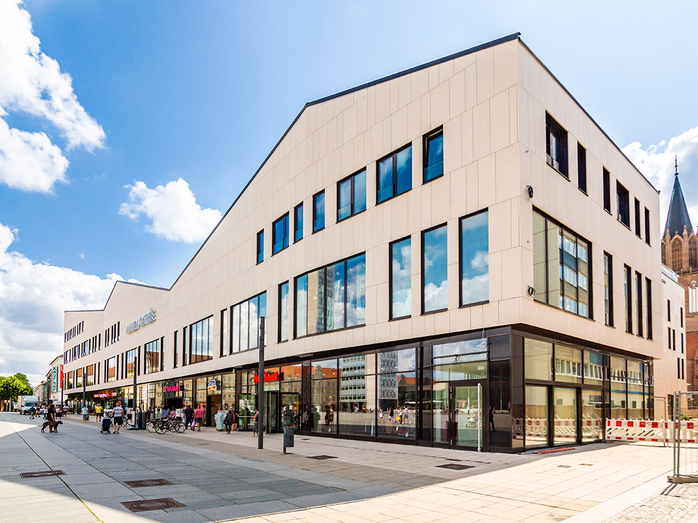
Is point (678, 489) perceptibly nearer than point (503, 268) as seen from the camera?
Yes

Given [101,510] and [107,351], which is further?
[107,351]

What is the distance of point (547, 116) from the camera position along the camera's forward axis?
21.6 metres

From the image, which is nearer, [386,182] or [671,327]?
[386,182]

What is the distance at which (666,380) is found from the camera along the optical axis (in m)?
37.0

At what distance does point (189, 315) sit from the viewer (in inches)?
1952

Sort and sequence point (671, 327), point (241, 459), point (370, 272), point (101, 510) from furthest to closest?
point (671, 327)
point (370, 272)
point (241, 459)
point (101, 510)

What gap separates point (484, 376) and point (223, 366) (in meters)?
25.9

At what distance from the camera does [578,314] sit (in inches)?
897

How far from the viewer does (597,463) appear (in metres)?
16.1

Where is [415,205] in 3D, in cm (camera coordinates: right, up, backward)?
(263, 222, -2283)

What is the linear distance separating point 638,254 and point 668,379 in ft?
41.1

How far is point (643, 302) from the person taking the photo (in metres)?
30.5

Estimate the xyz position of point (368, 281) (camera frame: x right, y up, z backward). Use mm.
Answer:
(824, -850, -24959)

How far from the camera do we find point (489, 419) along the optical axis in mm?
18709

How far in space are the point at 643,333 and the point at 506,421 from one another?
1595cm

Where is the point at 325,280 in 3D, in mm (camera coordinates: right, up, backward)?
(-1153, -940, -28539)

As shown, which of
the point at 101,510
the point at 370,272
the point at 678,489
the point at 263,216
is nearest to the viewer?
the point at 101,510

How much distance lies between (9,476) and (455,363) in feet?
44.3

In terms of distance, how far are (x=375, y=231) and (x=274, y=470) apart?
12204 mm

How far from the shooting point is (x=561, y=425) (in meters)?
21.0

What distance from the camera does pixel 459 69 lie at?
21.6 m

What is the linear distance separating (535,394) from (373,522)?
12.1 metres
